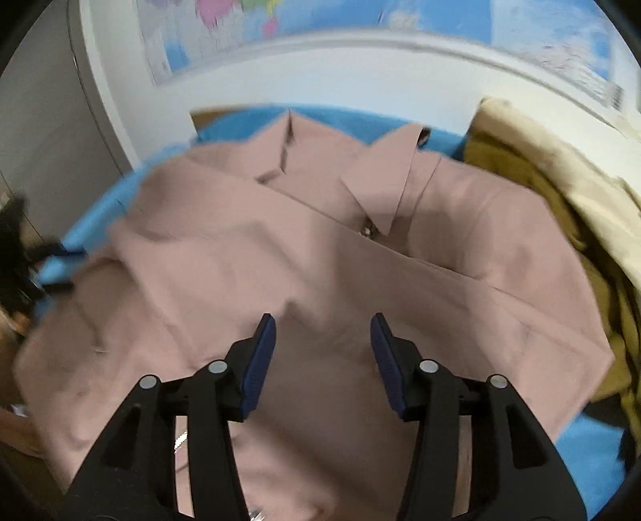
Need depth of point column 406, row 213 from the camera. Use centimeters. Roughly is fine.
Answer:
20
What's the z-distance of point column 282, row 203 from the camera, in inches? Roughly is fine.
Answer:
8
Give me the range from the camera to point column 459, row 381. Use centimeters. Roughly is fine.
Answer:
7
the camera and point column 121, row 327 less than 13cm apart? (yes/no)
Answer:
no
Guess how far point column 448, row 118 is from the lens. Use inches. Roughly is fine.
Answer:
9
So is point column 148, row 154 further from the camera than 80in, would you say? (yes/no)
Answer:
no
